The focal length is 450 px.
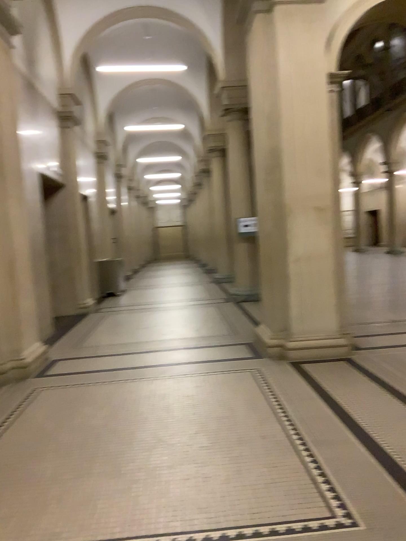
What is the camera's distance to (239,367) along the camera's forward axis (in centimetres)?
486

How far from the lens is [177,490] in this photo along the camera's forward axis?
2598 mm

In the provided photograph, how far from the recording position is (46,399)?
14.1 ft

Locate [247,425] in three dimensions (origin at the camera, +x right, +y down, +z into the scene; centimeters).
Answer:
(34, 122, 343)

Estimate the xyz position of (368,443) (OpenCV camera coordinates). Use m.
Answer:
(1.11, 1.20, 3.01)

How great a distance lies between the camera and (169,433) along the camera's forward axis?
3361 mm

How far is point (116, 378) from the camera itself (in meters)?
4.74

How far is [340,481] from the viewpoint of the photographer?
2.57 m

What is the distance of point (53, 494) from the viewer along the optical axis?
2.63 metres

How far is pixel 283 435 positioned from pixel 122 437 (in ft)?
3.86

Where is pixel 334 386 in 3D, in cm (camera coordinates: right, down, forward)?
(121, 112, 412)

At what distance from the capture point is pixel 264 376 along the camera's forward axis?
178 inches

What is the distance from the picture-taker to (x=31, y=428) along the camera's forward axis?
3.64 m

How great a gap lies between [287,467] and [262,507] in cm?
44
